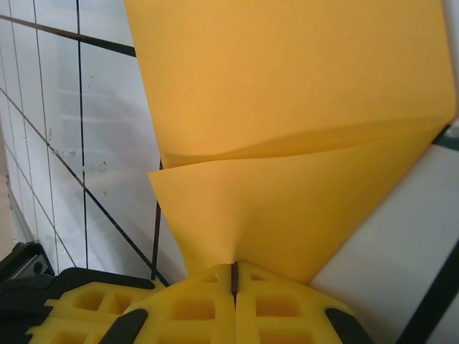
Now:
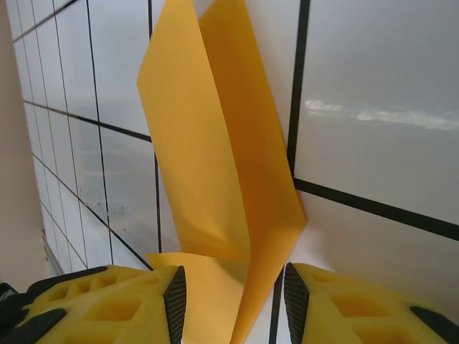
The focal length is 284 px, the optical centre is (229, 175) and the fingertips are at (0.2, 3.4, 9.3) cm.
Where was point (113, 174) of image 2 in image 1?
[95, 121]
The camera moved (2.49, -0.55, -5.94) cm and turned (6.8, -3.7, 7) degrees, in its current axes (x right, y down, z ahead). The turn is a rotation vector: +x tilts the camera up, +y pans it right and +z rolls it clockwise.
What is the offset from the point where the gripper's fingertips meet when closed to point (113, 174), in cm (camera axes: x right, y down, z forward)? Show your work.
In image 1: (95, 121)
Lens distortion: small
Corrected for the turn = (95, 121) rotated by (-6.8, 3.7, -7) degrees = (115, 171)
Shift in y = 171 - 174 = -3 px, too small to triangulate
Estimated depth ≈ 23.8 cm
Right of the camera = (x - centre x) · depth / focal length = (113 - 229) · 23.8 / 284 = -9.7 cm
Down from the camera = (y - centre y) · depth / focal length = (174 - 175) · 23.8 / 284 = -0.1 cm
From the fingertips = (right, down, depth) - fingertips = (-9.7, -0.1, 23.8) - (0.2, 3.4, 9.3) = (-9.9, -3.5, 14.5) cm
Between the fingers? no
